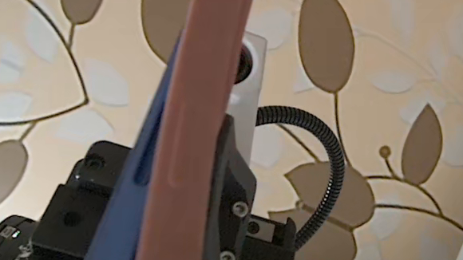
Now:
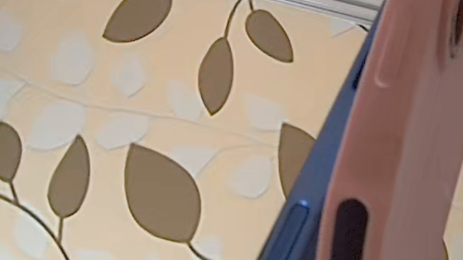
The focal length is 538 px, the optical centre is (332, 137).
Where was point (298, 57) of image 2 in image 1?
out of view
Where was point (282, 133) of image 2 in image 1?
out of view
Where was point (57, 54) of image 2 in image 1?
out of view
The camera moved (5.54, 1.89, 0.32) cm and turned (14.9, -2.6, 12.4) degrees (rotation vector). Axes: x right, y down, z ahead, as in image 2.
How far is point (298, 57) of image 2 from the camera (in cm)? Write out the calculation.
Match in image 1: out of view, so can't triangulate
Depth: about 82.8 cm
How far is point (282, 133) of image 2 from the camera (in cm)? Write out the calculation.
Match in image 1: out of view, so can't triangulate
Depth: about 79.5 cm
